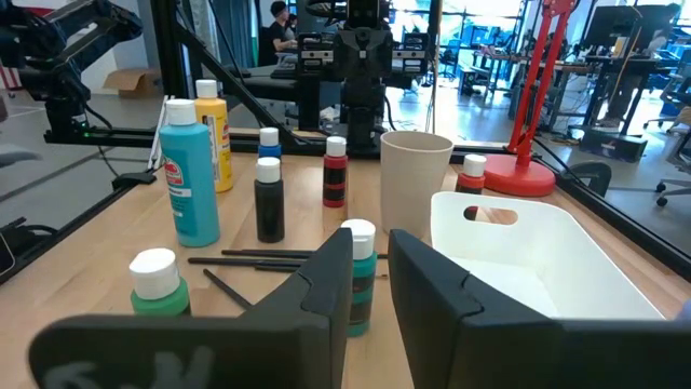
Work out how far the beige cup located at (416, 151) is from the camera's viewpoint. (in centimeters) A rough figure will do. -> 40 centimeters
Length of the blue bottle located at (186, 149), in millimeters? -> 163 millimeters
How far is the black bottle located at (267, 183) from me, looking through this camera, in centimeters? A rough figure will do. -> 39 centimeters
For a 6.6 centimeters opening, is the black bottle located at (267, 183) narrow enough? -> Yes
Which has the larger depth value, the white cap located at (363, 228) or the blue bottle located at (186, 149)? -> The blue bottle
